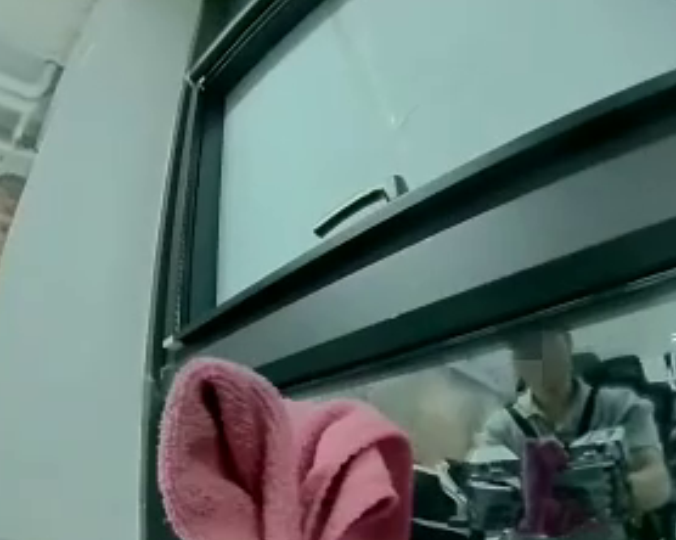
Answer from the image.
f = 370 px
What's the range from the camera to point x=485, y=178? A rough figure will do.
Answer:
~12 inches.
Please compute the straight-line distance between point x=6, y=353 and point x=477, y=293. A rough figure will do.
Answer:
~23 inches.
What's the depth of point x=6, y=353 in this frame? A rough figure will do.
Answer:
~15 inches.
Estimate depth: point x=25, y=349. A rough figure will do.
Answer:
~16 inches.
